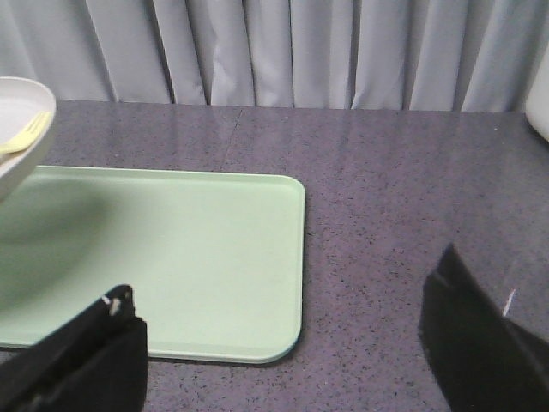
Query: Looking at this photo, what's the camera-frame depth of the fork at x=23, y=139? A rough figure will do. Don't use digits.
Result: Thirty-eight centimetres
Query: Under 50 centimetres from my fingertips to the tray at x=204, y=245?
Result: Yes
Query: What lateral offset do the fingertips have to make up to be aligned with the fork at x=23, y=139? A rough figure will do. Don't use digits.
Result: Left twenty-three centimetres
